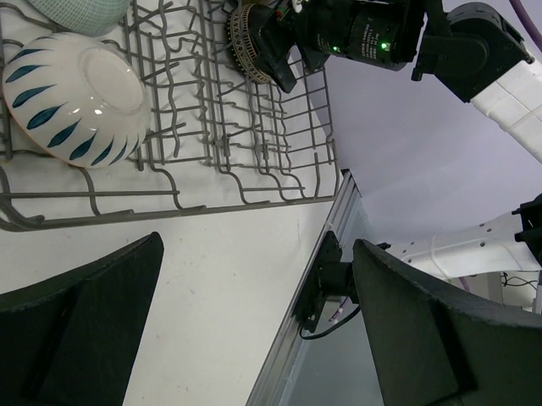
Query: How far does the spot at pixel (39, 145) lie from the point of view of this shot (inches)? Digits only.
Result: 9.8
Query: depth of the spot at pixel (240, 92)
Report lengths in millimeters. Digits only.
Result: 492
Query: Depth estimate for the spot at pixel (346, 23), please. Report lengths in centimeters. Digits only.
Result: 32.5
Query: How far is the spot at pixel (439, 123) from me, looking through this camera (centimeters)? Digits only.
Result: 63.9
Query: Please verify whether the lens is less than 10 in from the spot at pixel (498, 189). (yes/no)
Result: No.
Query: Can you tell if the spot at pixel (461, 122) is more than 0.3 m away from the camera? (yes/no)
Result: Yes.
